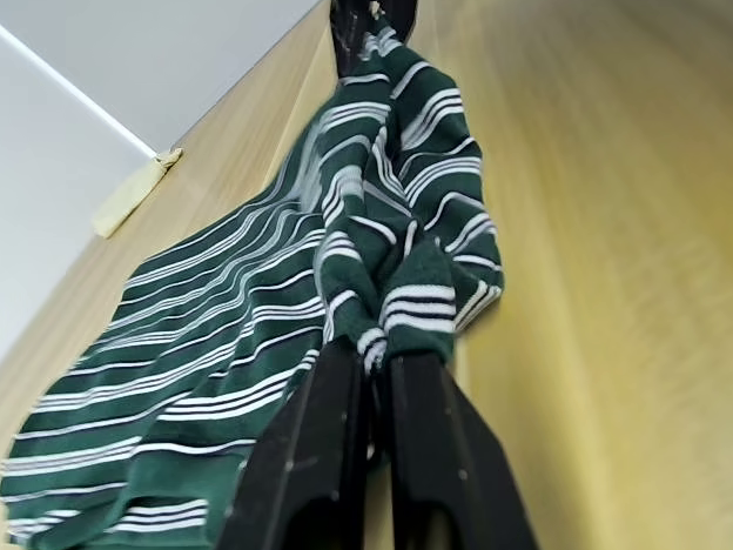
When the spot at (415, 205) and the bunched cloth at (404, 300) are compared by distance to the camera, the closer is the bunched cloth at (404, 300).
The real-world distance between the spot at (78, 252) and the bunched cloth at (404, 300) is approximately 0.840 m.
From where the picture was taken, the spot at (324, 383) is about 0.069 m away.
